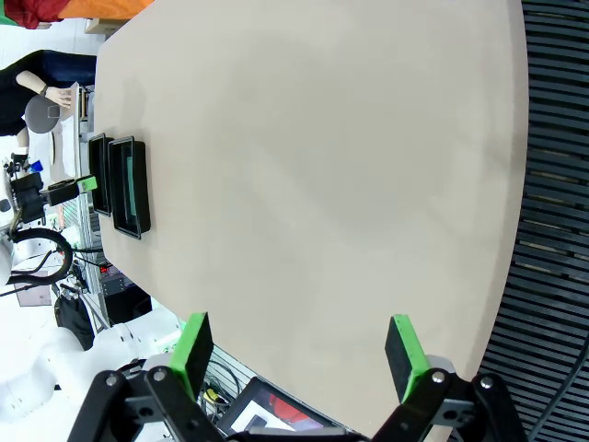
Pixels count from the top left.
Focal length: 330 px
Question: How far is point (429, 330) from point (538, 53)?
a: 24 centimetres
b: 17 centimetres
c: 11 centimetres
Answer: a: 24 centimetres

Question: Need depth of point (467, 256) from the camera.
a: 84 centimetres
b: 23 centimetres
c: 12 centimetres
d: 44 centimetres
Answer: b: 23 centimetres

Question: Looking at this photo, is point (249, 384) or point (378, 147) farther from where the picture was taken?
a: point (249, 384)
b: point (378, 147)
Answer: a: point (249, 384)

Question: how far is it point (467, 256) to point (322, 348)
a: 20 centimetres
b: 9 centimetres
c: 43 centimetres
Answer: a: 20 centimetres

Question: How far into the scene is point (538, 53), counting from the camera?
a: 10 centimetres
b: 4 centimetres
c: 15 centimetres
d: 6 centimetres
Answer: c: 15 centimetres

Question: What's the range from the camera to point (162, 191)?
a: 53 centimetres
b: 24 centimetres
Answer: a: 53 centimetres

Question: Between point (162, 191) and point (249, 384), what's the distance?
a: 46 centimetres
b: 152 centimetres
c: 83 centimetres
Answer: a: 46 centimetres

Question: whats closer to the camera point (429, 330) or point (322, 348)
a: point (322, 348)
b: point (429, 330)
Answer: b: point (429, 330)

